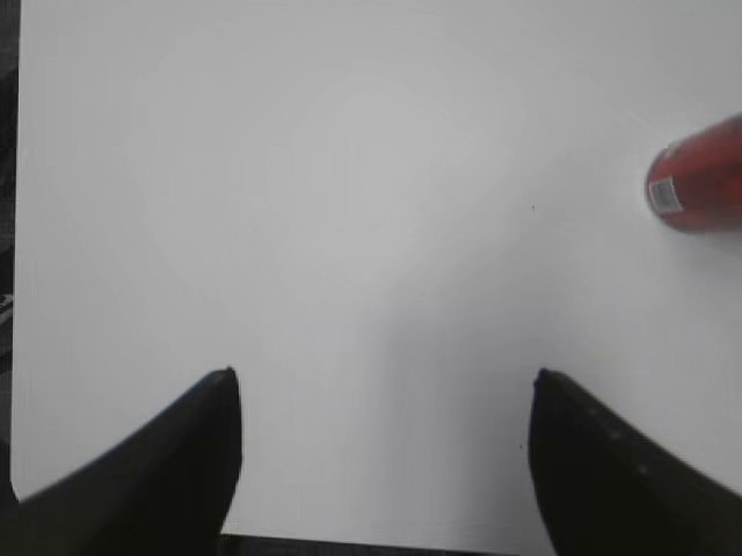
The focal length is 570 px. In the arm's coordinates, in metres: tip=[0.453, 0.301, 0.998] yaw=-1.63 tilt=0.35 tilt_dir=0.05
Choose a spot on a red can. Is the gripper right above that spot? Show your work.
Red can: pixel (693, 178)
Going straight down, the gripper lands at: (392, 313)
Offset right in the image ≈ 0.141 m
Offset up in the image ≈ 0.071 m
Image right, in the arm's axes = (cos(yaw), sin(yaw)) = (cos(-1.63), sin(-1.63)) = (-0.059, -0.998)
Image up, in the arm's axes = (-sin(yaw), cos(yaw)) = (0.998, -0.059)
Move = offset right × image right + offset up × image up = 0.141 × (-0.059, -0.998) + 0.071 × (0.998, -0.059) = (0.063, -0.145) m
New position = tip + move = (0.453, 0.301) + (0.063, -0.145) = (0.516, 0.156) m
Length of the move = √(0.063² + (-0.145)²) = 0.158 m
Lined up (within 0.02 m)? 0.158 ≥ 0.02, so no
